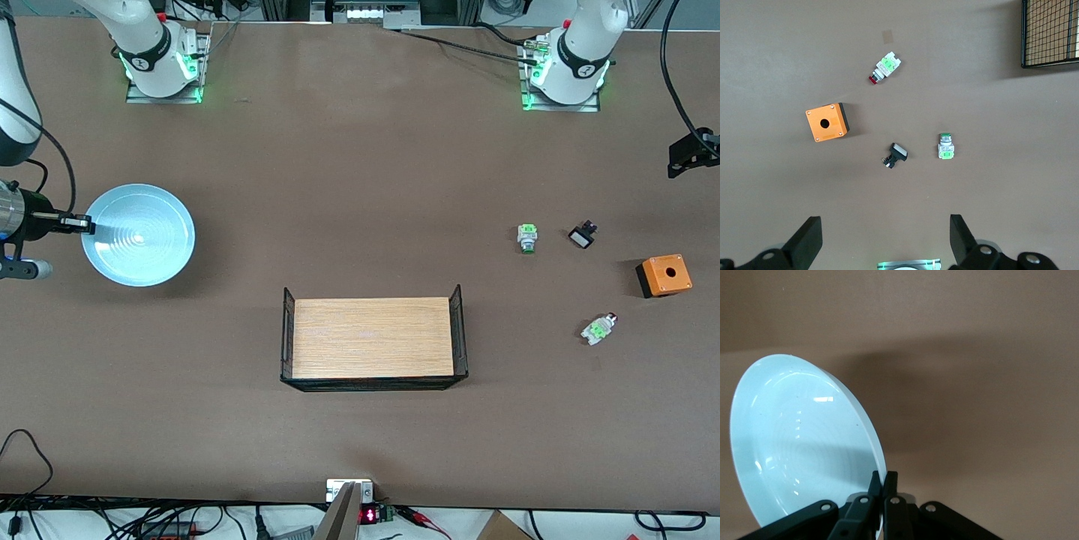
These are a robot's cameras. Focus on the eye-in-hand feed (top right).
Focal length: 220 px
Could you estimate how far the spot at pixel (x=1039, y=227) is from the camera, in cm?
The spot at pixel (x=1039, y=227) sits about 64.1 cm away.

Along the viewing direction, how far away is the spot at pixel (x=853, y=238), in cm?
About 65.2 cm.

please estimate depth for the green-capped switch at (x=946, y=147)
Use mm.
Depth: 559 mm.

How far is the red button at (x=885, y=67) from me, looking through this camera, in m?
It's about 0.513 m away.

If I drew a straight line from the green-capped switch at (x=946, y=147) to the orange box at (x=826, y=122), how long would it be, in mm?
Just about 302 mm.

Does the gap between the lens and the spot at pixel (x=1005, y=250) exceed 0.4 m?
Yep

